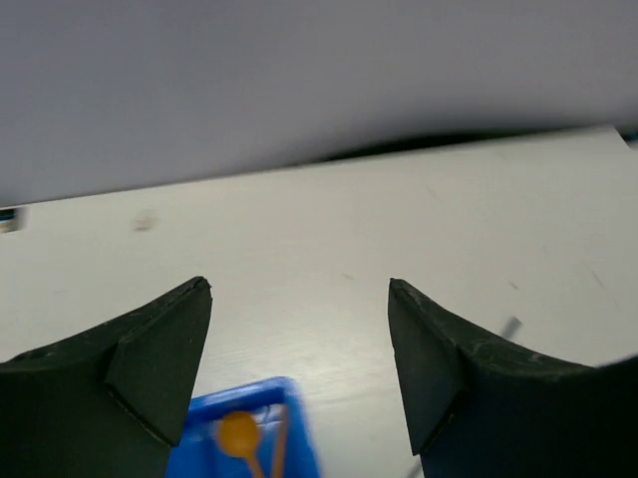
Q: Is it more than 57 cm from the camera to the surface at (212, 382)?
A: No
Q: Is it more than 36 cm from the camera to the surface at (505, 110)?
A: Yes
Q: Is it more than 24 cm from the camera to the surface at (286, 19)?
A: Yes
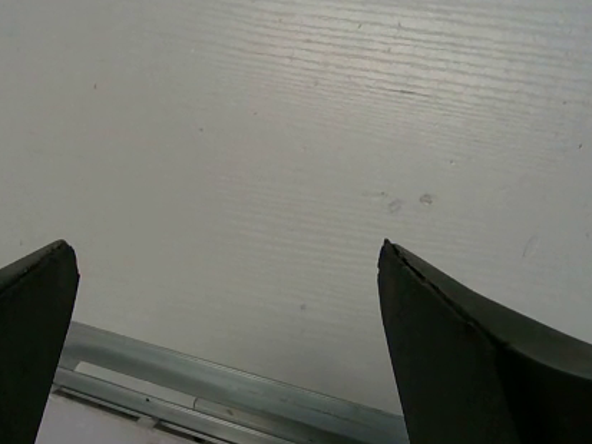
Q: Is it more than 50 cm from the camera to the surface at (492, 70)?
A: No
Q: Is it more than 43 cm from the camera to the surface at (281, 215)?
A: No
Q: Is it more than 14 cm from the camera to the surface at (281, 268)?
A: Yes
